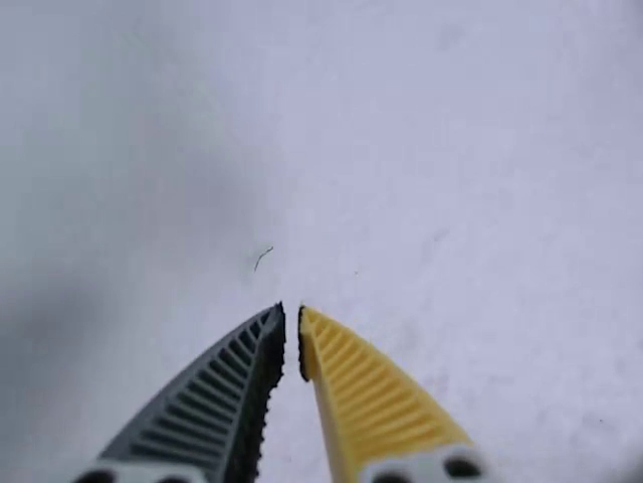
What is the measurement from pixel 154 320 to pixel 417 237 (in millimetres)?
132

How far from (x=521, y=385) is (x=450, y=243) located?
75mm

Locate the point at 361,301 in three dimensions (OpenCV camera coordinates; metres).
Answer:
(0.016, 0.029, 0.218)

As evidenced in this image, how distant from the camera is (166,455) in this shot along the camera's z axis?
0.258 feet

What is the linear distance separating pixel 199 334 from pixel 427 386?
107 millimetres

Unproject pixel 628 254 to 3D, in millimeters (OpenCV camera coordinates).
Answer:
(162, 7, 244)

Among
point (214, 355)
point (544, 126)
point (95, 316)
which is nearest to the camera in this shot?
point (214, 355)

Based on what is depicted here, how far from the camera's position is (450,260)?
0.230 metres

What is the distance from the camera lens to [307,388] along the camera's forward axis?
8.00 inches

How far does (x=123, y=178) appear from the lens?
0.221 meters

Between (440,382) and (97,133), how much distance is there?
20.5cm

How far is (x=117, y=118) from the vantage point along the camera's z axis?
0.755 ft

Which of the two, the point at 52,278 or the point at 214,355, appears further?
the point at 52,278

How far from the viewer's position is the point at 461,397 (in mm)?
211

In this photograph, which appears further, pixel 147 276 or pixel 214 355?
pixel 147 276

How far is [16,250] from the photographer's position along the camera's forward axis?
0.205 m

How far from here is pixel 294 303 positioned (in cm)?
21.3

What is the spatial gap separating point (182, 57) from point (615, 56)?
26.3cm

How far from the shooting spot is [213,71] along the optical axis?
245 mm

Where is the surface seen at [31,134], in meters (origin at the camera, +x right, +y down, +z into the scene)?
(-0.144, -0.052, 0.222)

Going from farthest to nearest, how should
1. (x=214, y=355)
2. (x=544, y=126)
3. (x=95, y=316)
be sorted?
(x=544, y=126) → (x=95, y=316) → (x=214, y=355)

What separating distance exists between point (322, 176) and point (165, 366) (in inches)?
4.60

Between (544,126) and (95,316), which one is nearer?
(95,316)
